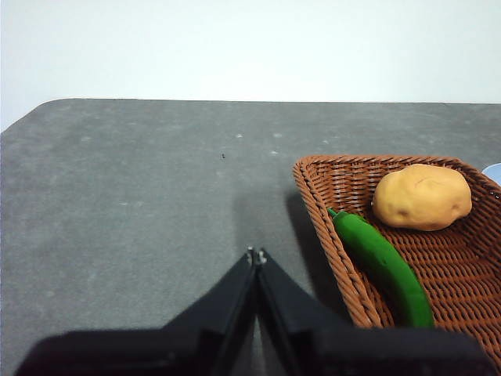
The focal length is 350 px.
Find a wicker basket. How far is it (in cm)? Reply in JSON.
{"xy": [455, 260], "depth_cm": 32.1}
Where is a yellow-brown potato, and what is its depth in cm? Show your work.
Pixel: (425, 197)
Edges: (375, 191), (470, 202)
Apparent span = √((470 - 375)² + (202 - 191)²) = 96 px
True span ≈ 8.8 cm
Distance = focal length × true span / apparent span = 350 × 8.8 / 96 = 32.1 cm
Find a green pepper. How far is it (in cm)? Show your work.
Pixel: (371, 251)
Edges: (368, 277), (398, 254)
Apparent span = √((398 - 368)² + (277 - 254)²) = 38 px
True span ≈ 3.1 cm
Distance = focal length × true span / apparent span = 350 × 3.1 / 38 = 28.6 cm
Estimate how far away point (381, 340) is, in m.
0.054
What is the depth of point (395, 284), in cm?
26.1
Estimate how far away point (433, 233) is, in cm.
35.5
